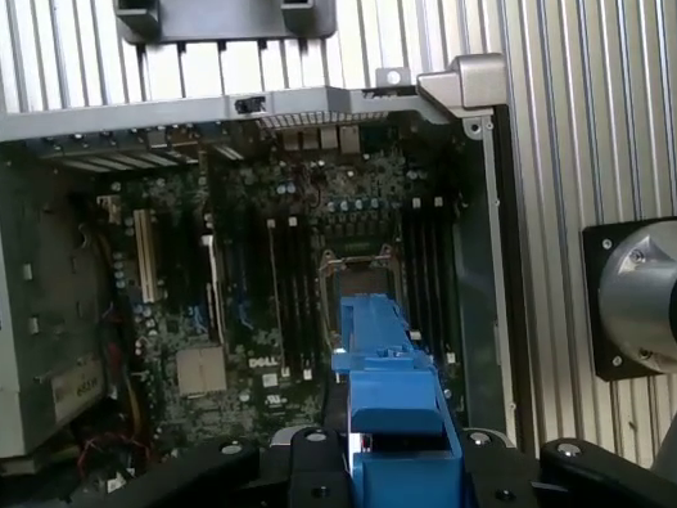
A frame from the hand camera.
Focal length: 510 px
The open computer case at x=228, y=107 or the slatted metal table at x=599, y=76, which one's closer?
Between the slatted metal table at x=599, y=76 and the open computer case at x=228, y=107, the lens is nearest to the open computer case.
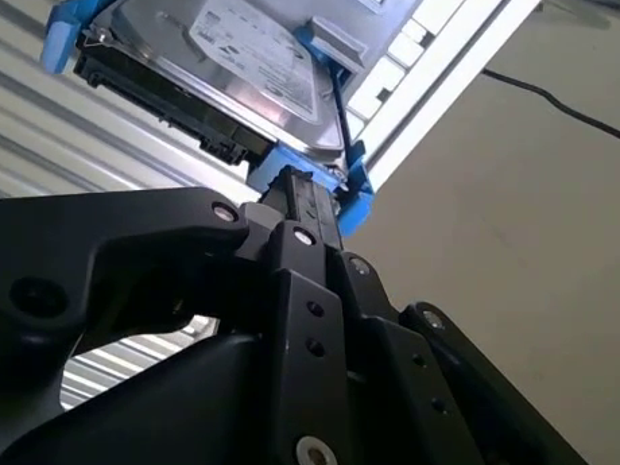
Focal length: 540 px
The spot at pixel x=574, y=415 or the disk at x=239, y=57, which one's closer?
Between the disk at x=239, y=57 and the spot at pixel x=574, y=415, the lens is nearest to the disk at x=239, y=57.
